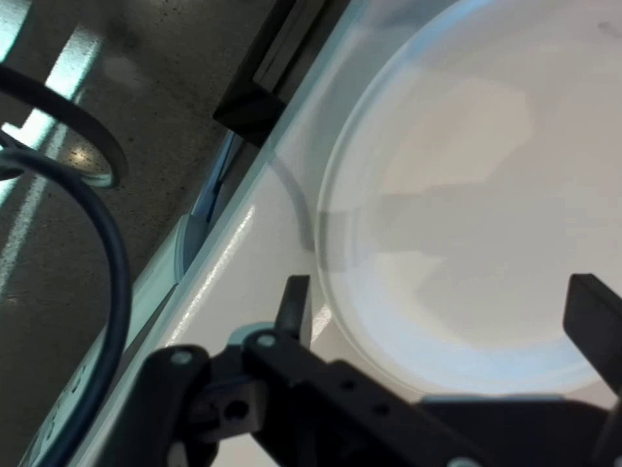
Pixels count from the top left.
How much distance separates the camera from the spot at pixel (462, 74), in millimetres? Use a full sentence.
From the lens, the spot at pixel (462, 74) is about 194 mm away.
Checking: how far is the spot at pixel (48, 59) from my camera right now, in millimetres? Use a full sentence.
The spot at pixel (48, 59) appears at a camera distance of 994 mm.
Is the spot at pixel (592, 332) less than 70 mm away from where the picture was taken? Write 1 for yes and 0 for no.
0
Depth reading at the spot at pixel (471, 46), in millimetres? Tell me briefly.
The depth at the spot at pixel (471, 46) is 183 mm.
